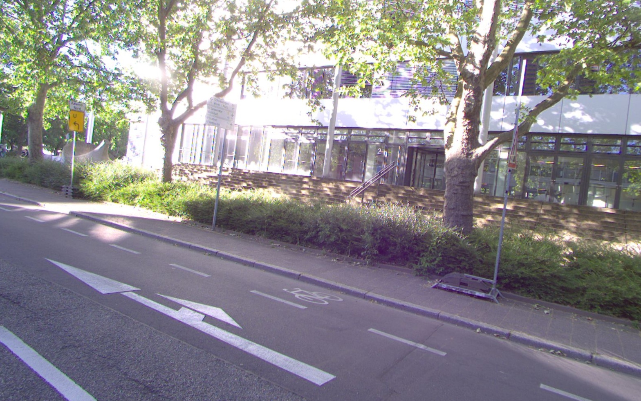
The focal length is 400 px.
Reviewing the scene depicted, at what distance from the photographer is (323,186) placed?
19.4 meters

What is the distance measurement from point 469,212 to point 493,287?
1.69m

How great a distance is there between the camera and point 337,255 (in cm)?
936

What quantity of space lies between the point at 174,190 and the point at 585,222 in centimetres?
1387

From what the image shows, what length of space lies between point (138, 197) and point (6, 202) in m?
3.82

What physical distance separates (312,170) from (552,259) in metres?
19.2

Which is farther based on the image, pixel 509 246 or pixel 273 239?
pixel 273 239

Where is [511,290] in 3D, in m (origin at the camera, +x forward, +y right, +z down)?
(7.50, 3.60, 1.63)

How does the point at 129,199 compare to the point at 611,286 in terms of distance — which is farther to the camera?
the point at 129,199

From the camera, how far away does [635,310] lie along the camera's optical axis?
636 centimetres

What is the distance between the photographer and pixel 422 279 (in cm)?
806

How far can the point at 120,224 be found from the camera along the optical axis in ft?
35.8

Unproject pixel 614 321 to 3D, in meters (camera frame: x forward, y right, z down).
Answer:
(6.41, 4.78, 1.89)

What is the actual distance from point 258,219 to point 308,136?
69.9ft

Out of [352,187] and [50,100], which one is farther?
[50,100]

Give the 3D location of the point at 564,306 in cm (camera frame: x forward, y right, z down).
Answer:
(687, 423, 176)

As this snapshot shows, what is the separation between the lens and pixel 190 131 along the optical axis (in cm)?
3387

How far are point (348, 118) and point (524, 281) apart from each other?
1824 centimetres

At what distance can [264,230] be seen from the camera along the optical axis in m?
10.8

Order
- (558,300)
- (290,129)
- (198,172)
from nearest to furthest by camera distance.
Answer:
(558,300), (198,172), (290,129)

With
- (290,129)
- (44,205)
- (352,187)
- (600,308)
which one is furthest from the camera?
(290,129)

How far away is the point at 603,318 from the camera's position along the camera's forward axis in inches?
255

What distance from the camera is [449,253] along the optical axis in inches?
314
